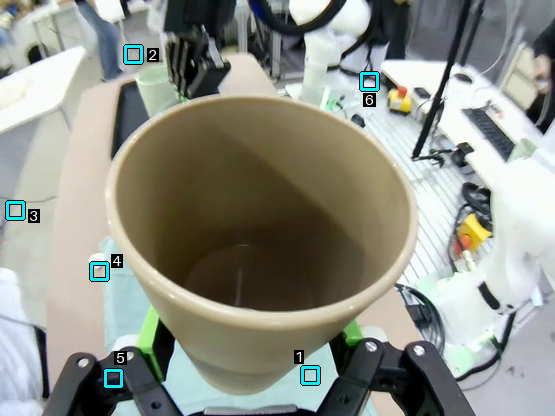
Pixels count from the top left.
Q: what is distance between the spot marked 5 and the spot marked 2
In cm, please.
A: 379.6 cm or so.
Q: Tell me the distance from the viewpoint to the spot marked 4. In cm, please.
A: That's 49.5 cm.
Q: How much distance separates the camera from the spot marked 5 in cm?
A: It's roughly 8.7 cm from the lens.
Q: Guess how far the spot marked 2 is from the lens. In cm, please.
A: Maybe 301.5 cm.
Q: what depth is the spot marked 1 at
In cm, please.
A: It's roughly 39.8 cm from the lens.
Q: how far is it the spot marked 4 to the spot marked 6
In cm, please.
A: Around 119.2 cm.
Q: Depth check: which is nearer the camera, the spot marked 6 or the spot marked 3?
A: It's the spot marked 6.
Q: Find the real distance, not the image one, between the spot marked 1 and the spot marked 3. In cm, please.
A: It comes to 216.1 cm.
